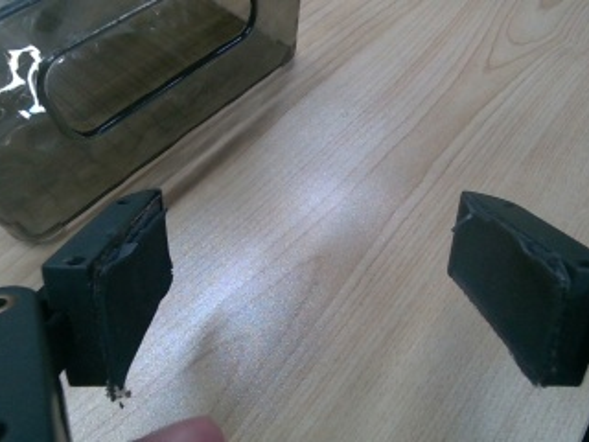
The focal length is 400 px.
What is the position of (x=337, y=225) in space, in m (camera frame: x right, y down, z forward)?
(0.017, 0.002, 0.158)

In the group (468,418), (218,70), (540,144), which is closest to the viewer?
(468,418)

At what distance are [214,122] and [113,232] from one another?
10.9 cm

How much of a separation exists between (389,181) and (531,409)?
0.311 ft

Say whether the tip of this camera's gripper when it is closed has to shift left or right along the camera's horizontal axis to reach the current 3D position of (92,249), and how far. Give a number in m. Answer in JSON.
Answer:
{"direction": "left", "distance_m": 0.040}

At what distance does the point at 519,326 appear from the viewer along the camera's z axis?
83 mm

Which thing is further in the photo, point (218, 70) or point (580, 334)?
point (218, 70)

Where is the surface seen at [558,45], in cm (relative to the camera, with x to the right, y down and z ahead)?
(14.4, -9.6, 22.0)

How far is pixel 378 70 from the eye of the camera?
0.20 meters

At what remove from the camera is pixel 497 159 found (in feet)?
0.59

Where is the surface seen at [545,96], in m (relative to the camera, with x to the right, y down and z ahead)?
(0.125, -0.062, 0.200)

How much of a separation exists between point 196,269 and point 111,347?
0.235 feet

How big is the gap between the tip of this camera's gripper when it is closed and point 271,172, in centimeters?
6.3

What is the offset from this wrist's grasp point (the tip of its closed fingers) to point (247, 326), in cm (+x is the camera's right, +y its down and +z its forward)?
(-1.8, 4.1, 2.9)

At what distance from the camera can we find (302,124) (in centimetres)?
18.1

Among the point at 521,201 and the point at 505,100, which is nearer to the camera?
the point at 521,201

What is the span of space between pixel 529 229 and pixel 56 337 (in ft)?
0.31

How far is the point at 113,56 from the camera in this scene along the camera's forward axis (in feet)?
0.39

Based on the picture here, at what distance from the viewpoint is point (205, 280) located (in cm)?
14.3

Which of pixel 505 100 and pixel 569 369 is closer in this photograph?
pixel 569 369

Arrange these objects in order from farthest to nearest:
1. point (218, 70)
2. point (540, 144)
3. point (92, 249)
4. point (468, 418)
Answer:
point (540, 144)
point (218, 70)
point (468, 418)
point (92, 249)

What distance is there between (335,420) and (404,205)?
0.281 ft

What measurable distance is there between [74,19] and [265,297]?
0.10 metres

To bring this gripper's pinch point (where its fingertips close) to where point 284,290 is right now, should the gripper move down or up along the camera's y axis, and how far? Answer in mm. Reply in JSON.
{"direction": "down", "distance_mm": 29}

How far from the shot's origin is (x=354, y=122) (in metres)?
0.18

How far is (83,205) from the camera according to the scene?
0.15m

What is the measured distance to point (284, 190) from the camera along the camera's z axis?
6.45 inches
